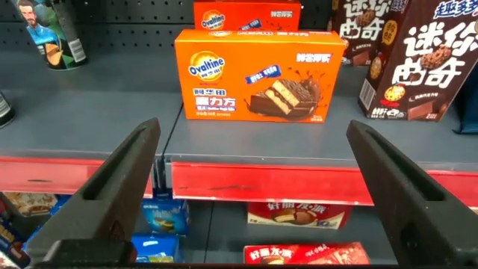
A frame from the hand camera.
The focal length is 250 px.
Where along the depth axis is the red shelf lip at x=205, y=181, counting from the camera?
25.1cm
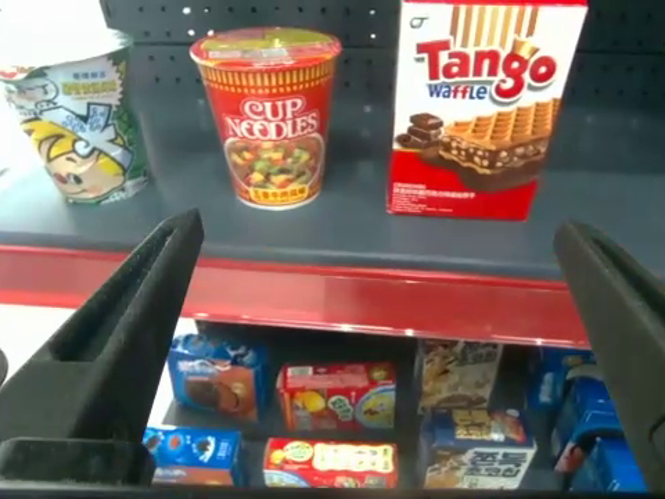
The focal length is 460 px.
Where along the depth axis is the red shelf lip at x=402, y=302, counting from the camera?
27.8cm
